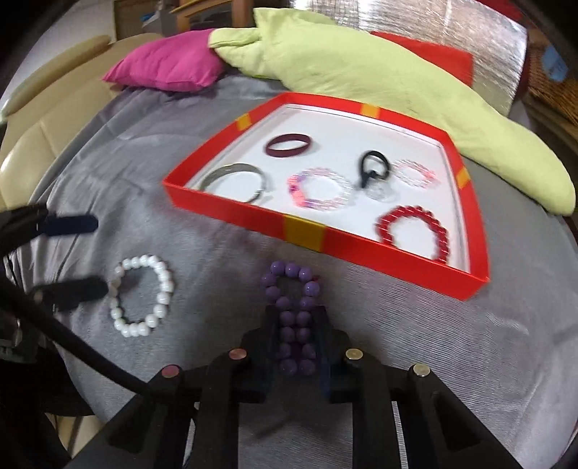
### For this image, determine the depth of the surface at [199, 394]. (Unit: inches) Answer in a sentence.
The range from the camera to the surface at [199, 394] is 2.5 inches.

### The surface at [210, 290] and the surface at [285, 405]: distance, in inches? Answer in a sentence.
The surface at [210, 290] and the surface at [285, 405] sit about 3.4 inches from each other.

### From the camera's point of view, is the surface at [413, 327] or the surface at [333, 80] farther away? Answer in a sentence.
Comparing the surface at [333, 80] with the surface at [413, 327], the object at greater depth is the surface at [333, 80].

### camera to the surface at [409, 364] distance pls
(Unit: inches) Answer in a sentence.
The estimated depth of the surface at [409, 364] from the camera is 4.2 inches.

